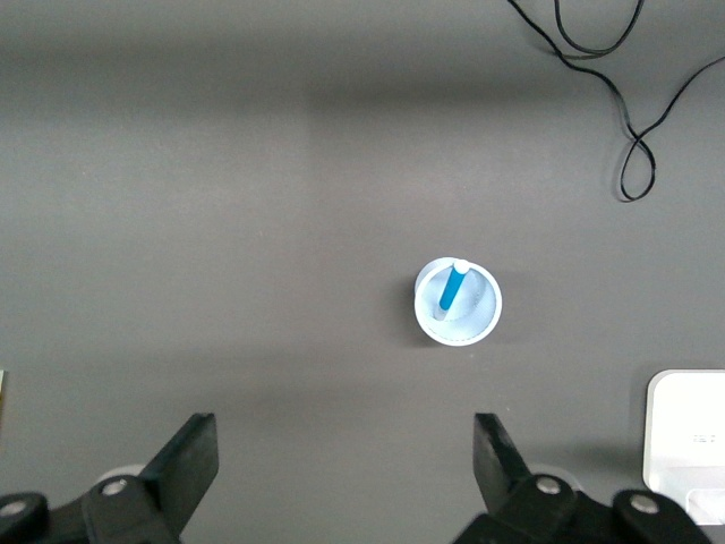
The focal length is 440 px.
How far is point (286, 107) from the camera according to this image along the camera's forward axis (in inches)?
21.12

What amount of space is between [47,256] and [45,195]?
79 mm

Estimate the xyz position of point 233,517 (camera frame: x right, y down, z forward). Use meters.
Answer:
(-0.180, 0.334, 0.595)

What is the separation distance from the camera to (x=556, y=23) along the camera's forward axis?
1.696 feet

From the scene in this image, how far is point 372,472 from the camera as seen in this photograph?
1.910 ft

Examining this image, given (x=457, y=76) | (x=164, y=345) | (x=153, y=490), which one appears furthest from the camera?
(x=164, y=345)

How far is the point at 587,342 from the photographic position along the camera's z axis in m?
0.555

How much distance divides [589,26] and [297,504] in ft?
2.326

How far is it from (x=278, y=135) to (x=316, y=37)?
0.125m

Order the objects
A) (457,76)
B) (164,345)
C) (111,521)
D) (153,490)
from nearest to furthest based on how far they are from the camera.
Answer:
(111,521), (153,490), (457,76), (164,345)

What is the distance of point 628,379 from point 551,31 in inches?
17.41

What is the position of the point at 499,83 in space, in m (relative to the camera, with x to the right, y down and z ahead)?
(0.161, -0.230, 0.526)

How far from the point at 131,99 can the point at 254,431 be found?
45.2cm

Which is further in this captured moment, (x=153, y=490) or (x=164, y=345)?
(x=164, y=345)

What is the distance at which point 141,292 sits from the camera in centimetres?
56.6

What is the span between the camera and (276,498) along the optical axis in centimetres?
59.0

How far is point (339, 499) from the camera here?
58.8 centimetres

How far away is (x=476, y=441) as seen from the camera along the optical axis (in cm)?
14.4

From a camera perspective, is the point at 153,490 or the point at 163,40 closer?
the point at 153,490

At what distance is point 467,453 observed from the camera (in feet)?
1.888

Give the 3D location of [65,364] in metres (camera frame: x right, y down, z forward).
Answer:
(-0.401, 0.121, 0.580)

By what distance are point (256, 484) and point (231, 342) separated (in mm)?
198

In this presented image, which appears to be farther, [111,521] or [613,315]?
[613,315]
